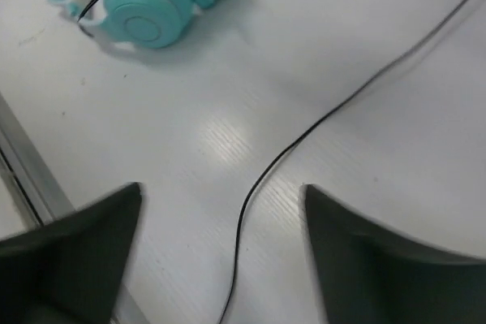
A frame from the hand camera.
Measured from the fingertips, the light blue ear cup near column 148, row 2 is 19.8 cm away.
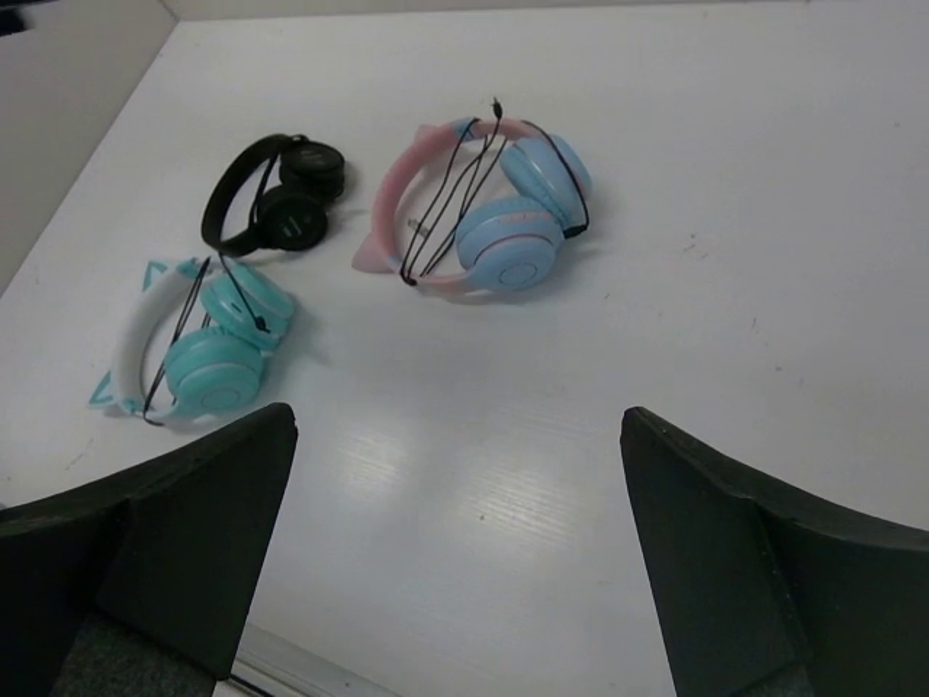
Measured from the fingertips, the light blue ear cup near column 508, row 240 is 32.0 cm away.
